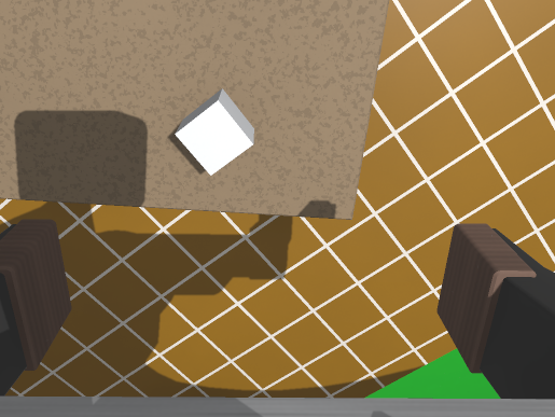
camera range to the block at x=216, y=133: 6.6 in
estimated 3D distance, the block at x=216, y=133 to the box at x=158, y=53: 1.5 in
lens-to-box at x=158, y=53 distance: 6.8 in
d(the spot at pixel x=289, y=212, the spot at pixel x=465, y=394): 54.1 in
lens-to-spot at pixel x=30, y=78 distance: 6.9 in
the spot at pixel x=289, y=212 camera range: 8.0 in
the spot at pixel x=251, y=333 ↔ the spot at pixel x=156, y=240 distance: 3.3 in
